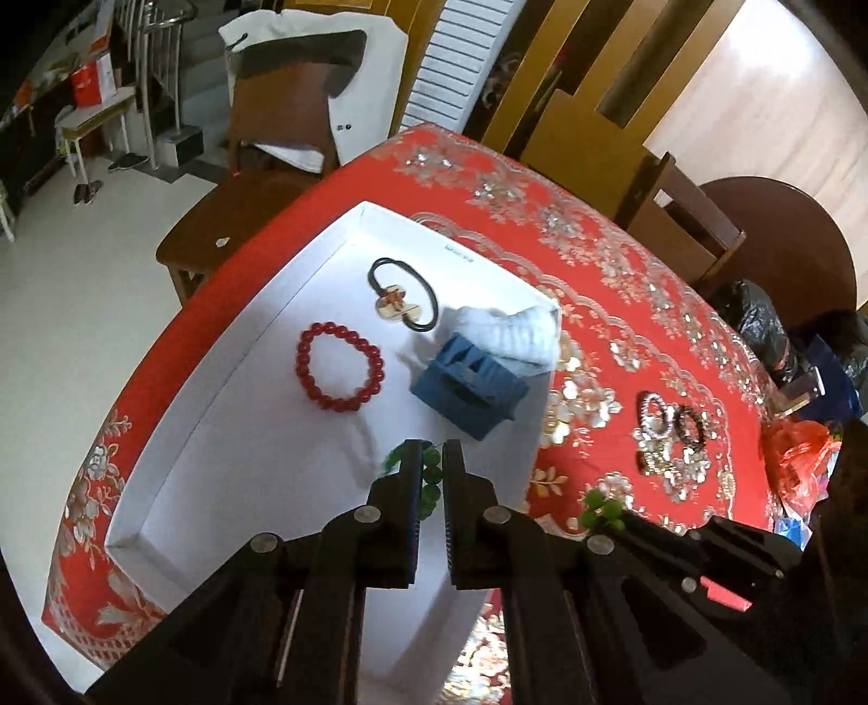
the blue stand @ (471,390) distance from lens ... 20.0 cm
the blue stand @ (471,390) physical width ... 6.1 cm
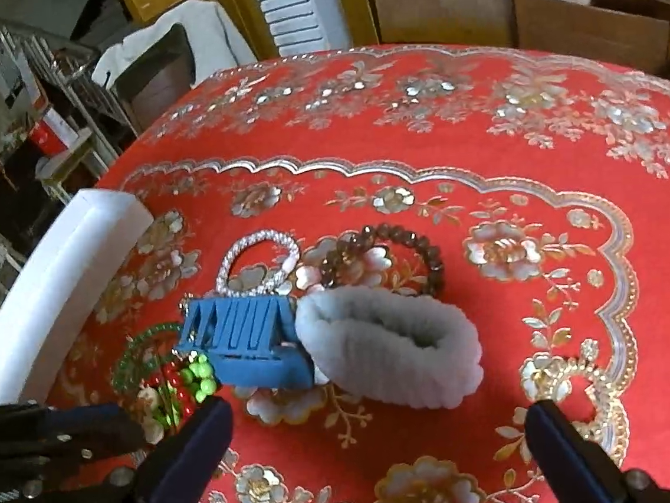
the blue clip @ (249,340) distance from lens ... 15.4 cm
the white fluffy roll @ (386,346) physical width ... 4.8 cm
